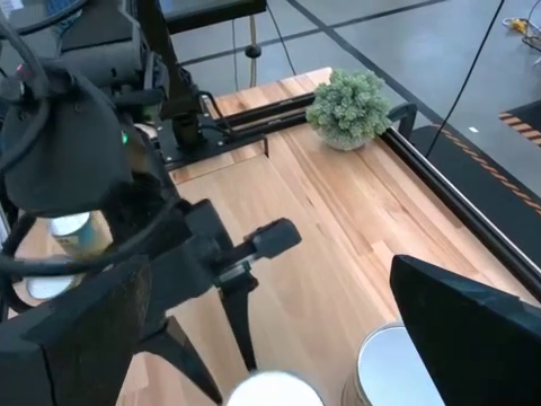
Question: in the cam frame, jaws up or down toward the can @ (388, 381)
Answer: down

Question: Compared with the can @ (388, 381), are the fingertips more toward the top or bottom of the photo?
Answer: Top

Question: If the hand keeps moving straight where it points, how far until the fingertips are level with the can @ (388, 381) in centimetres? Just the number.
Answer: 7.2

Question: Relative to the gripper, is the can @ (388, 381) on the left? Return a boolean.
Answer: False

